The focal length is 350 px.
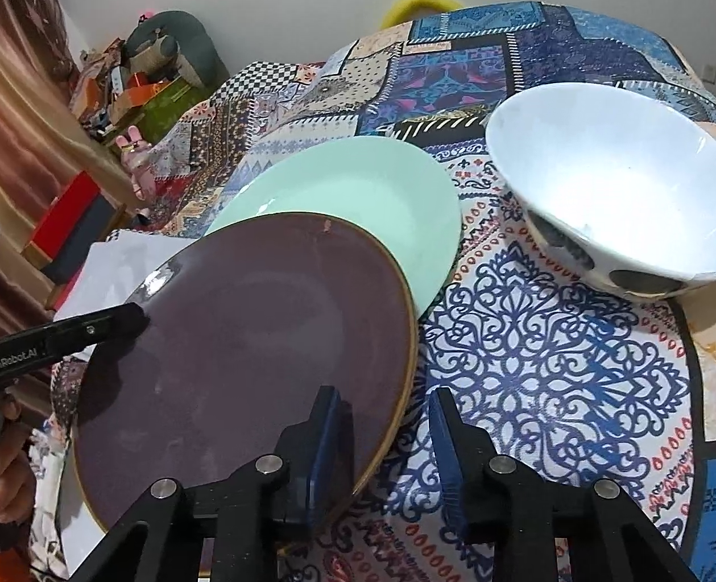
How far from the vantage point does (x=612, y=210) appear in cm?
14.9

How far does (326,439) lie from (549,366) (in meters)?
0.084

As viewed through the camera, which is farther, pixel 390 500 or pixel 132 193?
pixel 132 193

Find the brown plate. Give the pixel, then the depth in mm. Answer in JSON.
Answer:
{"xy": [243, 357], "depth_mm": 159}

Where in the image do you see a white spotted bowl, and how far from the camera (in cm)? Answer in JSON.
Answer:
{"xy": [619, 192], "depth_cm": 15.3}

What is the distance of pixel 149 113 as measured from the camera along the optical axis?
42.83 inches

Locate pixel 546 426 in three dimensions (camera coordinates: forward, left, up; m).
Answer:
(0.103, -0.065, -0.047)

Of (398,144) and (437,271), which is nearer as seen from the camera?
(437,271)

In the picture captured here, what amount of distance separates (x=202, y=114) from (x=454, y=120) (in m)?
0.790

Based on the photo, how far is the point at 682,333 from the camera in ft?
0.319

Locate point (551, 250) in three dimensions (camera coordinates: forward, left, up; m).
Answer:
(0.129, -0.079, 0.018)

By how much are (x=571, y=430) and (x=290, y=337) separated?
0.121 metres

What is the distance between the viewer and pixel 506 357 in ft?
0.403

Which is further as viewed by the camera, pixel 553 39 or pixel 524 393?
pixel 553 39

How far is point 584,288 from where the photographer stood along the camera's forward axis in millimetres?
128

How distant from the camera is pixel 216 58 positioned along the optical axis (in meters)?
1.228

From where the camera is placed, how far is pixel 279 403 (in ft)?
0.448

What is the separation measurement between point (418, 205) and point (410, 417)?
0.124m

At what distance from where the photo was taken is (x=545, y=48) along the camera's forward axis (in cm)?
37.6
